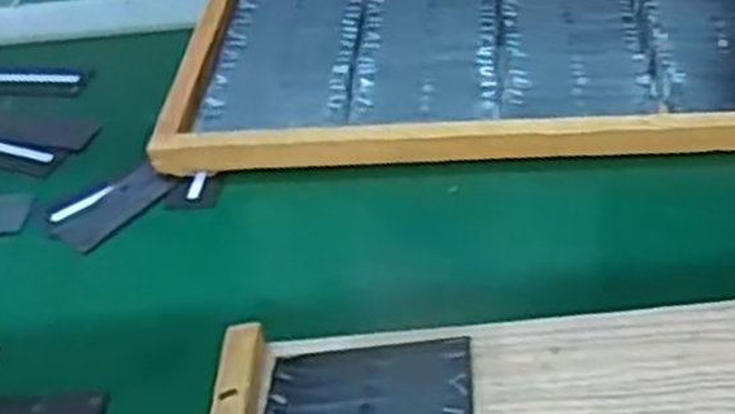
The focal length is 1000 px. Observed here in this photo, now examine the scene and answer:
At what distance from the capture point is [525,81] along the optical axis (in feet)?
2.029

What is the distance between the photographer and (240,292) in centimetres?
56.6

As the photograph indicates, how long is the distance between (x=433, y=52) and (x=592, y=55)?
4.15 inches

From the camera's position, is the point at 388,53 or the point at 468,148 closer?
the point at 468,148

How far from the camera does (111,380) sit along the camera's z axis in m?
0.528

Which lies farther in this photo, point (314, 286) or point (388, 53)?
point (388, 53)

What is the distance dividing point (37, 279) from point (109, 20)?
24.7 cm

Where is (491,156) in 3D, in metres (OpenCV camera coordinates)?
(0.073, -0.029, 0.582)

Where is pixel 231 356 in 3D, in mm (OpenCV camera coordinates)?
(-60, 67, 479)

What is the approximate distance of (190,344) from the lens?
54.1 centimetres

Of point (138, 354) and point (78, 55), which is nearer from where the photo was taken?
point (138, 354)

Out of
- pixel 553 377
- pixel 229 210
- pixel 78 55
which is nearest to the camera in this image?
pixel 553 377

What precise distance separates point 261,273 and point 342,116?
11.5cm

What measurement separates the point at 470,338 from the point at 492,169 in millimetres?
138

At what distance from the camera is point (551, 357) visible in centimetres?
46.6

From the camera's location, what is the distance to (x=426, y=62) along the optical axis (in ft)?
2.128

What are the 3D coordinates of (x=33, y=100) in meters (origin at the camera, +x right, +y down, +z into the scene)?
(-0.222, -0.073, 0.713)

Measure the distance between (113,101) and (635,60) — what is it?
34.6 centimetres

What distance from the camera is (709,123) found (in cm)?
55.5

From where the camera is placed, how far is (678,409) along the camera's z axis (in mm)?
441

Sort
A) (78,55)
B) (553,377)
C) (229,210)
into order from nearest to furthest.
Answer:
(553,377) → (229,210) → (78,55)

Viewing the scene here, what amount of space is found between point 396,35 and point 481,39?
5.8cm

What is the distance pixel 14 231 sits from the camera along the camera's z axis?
24.42 inches
